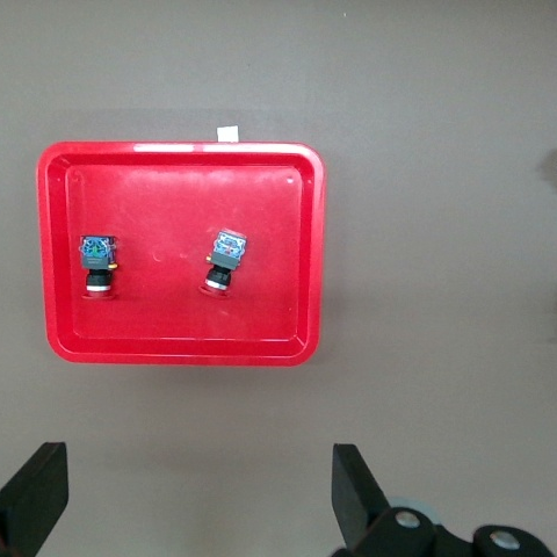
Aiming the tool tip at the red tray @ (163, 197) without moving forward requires 7.1 centimeters left and 13.2 centimeters up.
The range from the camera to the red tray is 54.1 centimeters.
